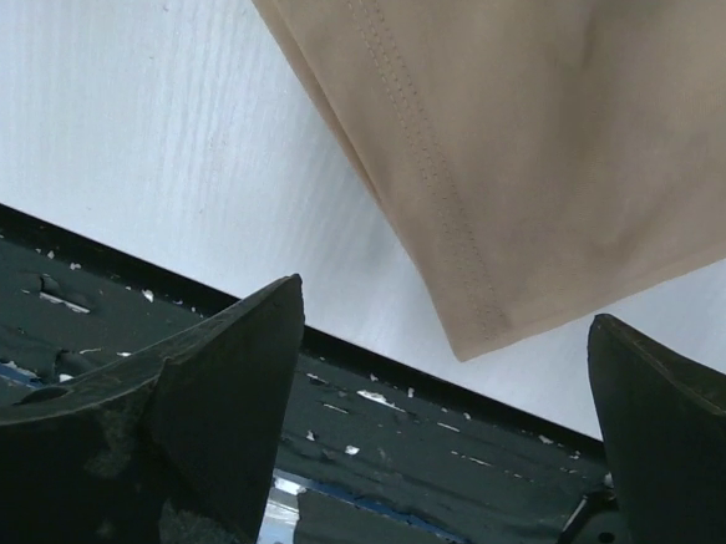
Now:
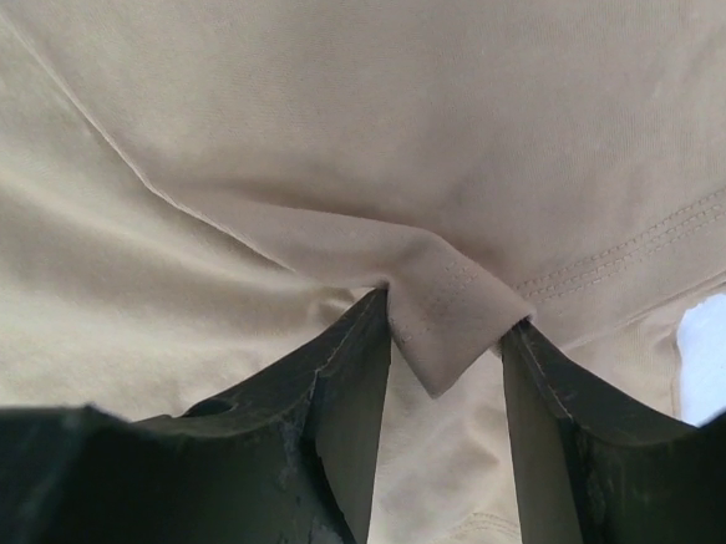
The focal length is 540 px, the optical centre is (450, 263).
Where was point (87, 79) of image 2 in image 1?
out of view
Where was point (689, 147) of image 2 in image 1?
out of view
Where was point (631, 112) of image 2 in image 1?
out of view
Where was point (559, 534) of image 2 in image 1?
on the gripper
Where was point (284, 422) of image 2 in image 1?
on the gripper
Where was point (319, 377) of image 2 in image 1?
on the gripper
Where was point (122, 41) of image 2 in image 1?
out of view
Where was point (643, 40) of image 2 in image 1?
out of view
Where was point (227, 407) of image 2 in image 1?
on the gripper
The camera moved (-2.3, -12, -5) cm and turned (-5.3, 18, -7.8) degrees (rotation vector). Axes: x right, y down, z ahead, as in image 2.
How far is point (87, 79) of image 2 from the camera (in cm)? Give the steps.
Same point in image 1: out of view, so can't triangulate
Depth ≈ 12.7 cm
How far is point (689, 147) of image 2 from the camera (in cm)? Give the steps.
Same point in image 1: out of view, so can't triangulate
Depth ≈ 15.3 cm
